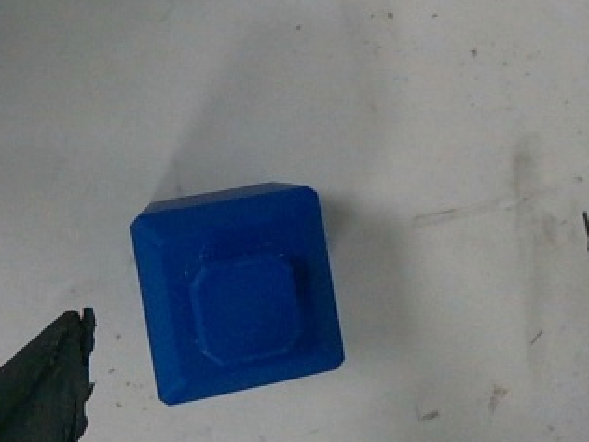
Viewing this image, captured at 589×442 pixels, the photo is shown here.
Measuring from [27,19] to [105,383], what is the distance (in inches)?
4.67

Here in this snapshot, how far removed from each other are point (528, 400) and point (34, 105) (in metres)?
0.196

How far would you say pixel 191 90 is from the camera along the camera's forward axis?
243mm

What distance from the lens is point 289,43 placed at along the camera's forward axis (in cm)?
24.8

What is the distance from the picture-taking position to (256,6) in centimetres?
24.5

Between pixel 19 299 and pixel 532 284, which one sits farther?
pixel 532 284

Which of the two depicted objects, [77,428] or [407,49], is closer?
[77,428]

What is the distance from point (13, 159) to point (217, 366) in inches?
4.21

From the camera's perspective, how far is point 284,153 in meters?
0.249

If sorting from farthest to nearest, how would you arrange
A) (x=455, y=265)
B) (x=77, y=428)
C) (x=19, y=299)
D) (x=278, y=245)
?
(x=455, y=265), (x=19, y=299), (x=278, y=245), (x=77, y=428)

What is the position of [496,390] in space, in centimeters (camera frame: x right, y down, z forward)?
(7.1, 5.9, 26.6)

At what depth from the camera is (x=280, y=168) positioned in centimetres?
24.9

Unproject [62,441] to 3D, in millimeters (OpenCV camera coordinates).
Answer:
(-28, 27, 94)

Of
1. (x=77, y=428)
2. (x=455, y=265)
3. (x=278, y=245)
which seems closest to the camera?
(x=77, y=428)

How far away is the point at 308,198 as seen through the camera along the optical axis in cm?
18.1

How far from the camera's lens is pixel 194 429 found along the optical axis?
24.8 cm

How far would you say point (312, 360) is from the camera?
179 mm

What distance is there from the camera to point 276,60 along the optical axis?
0.247 metres

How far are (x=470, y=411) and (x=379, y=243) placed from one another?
6.7cm

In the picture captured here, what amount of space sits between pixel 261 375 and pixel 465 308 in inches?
4.32

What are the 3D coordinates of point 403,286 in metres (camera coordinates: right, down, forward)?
(0.038, 0.022, 0.259)

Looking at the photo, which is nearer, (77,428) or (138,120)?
(77,428)

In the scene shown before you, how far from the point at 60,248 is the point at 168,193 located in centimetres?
3.8
